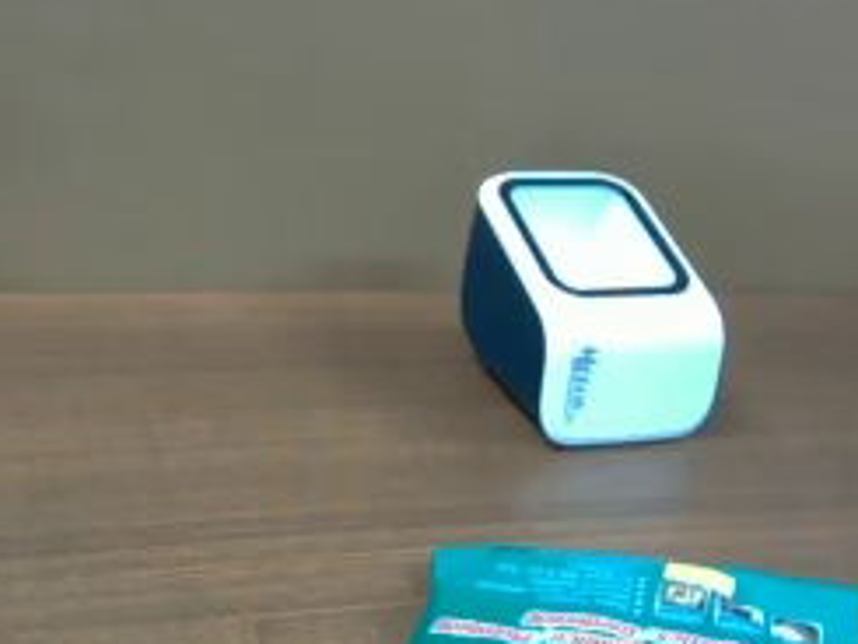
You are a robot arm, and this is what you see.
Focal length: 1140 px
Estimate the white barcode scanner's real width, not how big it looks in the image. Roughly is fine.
Around 11 cm
